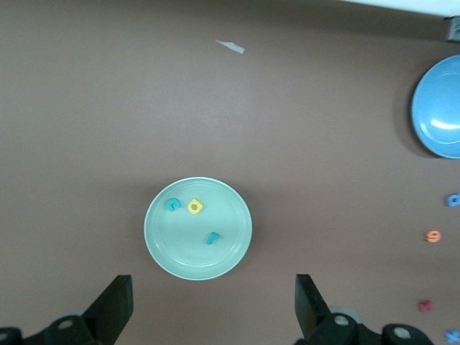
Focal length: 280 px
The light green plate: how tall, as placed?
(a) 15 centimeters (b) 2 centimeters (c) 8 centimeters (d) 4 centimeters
(b) 2 centimeters
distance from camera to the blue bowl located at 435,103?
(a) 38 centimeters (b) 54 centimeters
(b) 54 centimeters
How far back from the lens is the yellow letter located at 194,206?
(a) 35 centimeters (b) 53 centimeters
(b) 53 centimeters
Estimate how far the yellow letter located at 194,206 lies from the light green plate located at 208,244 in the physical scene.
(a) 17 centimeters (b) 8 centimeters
(b) 8 centimeters
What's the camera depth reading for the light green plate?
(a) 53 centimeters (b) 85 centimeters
(a) 53 centimeters
